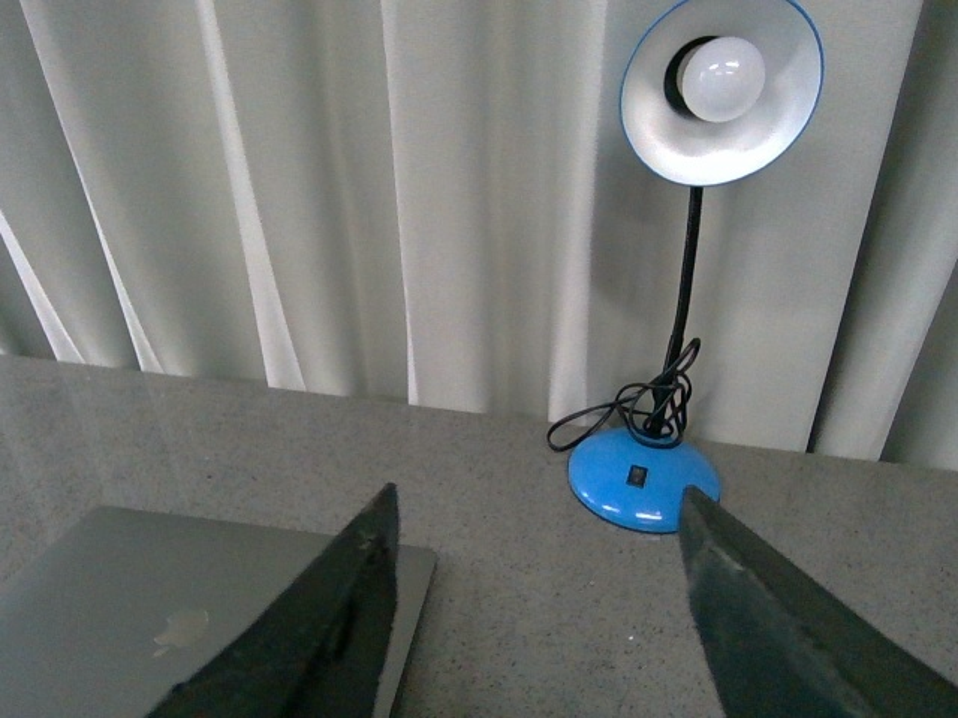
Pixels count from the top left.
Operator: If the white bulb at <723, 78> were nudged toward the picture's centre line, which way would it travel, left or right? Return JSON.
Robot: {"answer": "left"}
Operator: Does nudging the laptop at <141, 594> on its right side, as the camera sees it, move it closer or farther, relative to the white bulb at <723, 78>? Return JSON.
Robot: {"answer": "farther"}
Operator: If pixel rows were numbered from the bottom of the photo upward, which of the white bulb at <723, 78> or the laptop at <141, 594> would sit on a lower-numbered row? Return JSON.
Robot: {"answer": "the laptop"}
